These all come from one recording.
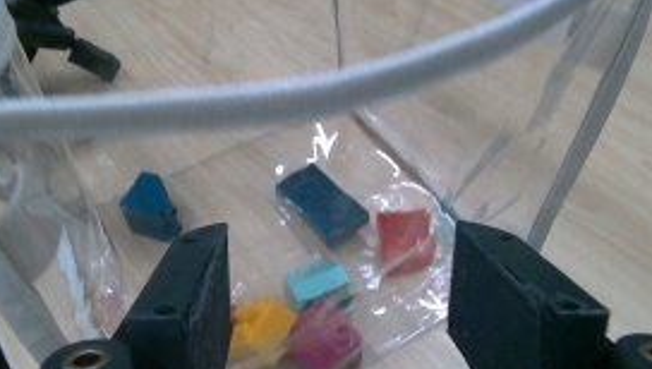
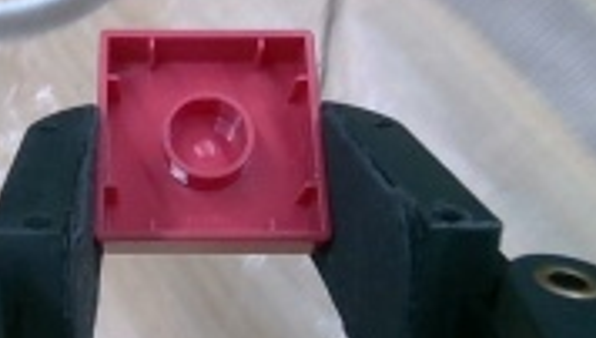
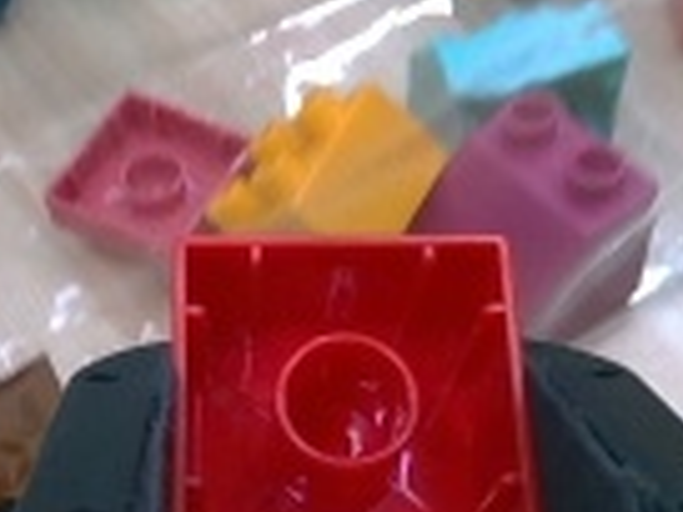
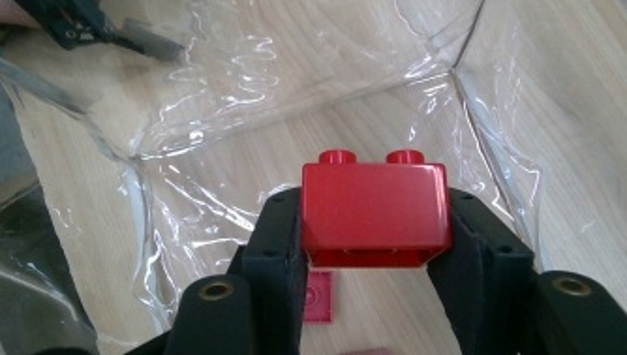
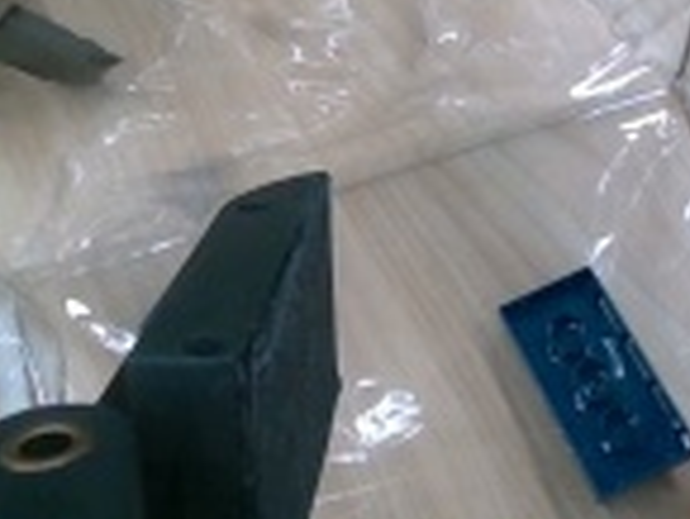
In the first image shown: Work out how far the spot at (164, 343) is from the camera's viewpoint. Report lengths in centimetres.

About 6.9 centimeters

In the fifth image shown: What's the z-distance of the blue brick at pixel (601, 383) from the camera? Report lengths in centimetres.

About 29.4 centimeters

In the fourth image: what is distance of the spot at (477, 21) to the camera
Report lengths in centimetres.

About 29.2 centimeters

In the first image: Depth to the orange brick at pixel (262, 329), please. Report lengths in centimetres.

About 26.5 centimeters

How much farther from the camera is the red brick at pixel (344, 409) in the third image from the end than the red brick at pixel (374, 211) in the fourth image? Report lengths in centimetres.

2.0 centimeters

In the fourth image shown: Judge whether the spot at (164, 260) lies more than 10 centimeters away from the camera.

Yes

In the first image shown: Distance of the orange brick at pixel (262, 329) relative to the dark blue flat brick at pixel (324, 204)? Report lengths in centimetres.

About 10.4 centimeters

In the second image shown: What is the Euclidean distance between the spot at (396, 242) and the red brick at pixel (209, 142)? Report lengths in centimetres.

About 3.5 centimeters

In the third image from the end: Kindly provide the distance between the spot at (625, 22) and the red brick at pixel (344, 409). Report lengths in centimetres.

About 16.3 centimeters

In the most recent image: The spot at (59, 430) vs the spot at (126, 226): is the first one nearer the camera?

Yes

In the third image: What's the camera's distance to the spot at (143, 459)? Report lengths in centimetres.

About 8.2 centimeters

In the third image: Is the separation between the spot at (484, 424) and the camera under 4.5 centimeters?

No

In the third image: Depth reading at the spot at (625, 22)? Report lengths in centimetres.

About 24.6 centimeters

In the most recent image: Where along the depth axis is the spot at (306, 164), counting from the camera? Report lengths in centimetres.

About 35.0 centimeters

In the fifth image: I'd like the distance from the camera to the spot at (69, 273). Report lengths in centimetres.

About 34.5 centimeters

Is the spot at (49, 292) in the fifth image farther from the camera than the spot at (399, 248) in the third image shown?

Yes

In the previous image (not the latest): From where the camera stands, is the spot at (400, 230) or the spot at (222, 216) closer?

The spot at (400, 230)

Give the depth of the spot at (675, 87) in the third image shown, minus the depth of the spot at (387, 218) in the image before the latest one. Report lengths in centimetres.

14.6 centimeters

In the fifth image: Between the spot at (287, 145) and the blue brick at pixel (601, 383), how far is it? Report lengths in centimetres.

About 13.3 centimeters

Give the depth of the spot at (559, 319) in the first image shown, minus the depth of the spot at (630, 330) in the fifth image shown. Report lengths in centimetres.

-22.6 centimeters

